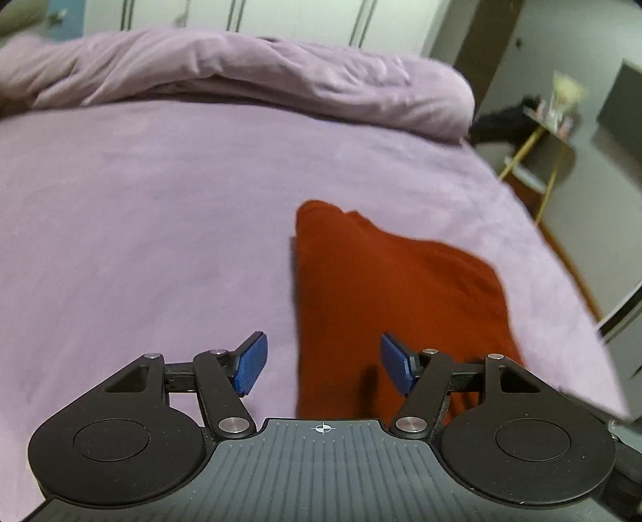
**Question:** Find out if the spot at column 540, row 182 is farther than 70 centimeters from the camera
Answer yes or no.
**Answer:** yes

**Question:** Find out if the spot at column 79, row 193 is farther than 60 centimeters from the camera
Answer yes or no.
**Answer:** no

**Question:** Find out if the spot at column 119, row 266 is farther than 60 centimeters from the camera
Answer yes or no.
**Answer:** no

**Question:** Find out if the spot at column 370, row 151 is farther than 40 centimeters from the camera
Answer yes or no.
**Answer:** yes

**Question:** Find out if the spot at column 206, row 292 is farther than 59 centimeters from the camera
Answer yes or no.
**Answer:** no

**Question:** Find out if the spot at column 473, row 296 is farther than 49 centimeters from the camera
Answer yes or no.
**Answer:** no

